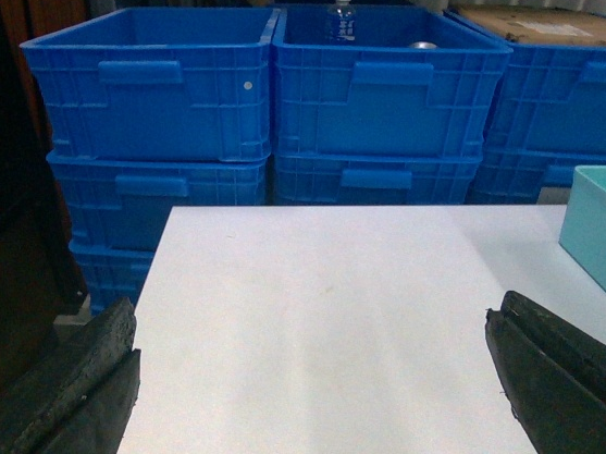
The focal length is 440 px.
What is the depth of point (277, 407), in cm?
35.3
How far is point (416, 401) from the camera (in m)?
0.359
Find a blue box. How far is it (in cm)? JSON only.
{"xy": [140, 83], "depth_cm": 54.6}
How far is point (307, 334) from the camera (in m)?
0.420
